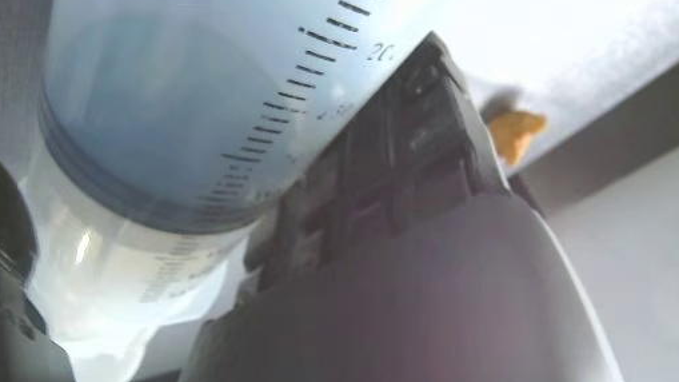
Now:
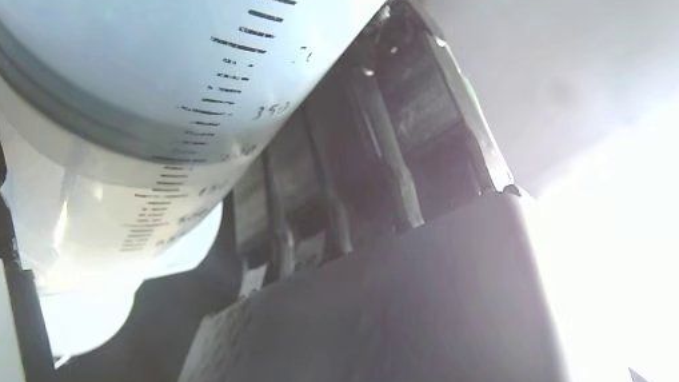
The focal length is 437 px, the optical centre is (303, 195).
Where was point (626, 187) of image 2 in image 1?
out of view
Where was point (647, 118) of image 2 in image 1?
out of view
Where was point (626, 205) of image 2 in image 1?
out of view
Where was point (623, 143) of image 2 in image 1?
out of view
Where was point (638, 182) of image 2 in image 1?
out of view
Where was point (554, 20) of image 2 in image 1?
out of view
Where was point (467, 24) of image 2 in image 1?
[613, 253]
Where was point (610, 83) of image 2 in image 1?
out of view
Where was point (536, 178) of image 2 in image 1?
out of view
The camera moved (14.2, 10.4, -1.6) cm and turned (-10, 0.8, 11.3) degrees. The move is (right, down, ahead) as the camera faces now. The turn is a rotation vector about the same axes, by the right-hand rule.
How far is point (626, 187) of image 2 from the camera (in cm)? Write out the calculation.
In image 1: out of view, so can't triangulate
Depth ≈ 44.4 cm
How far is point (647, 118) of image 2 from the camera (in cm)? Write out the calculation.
In image 1: out of view, so can't triangulate
Depth ≈ 40.7 cm
